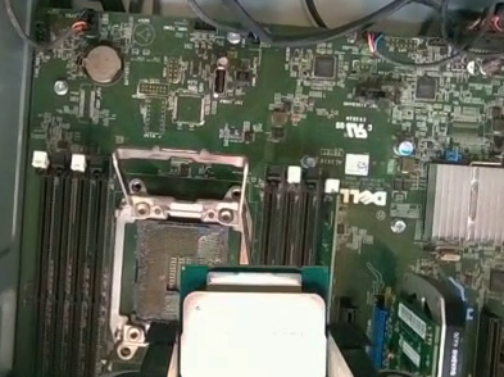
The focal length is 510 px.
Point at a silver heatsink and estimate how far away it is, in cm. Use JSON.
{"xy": [468, 207], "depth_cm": 27.8}
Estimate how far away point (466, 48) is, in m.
0.276
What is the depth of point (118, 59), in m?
0.281
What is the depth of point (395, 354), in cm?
26.1
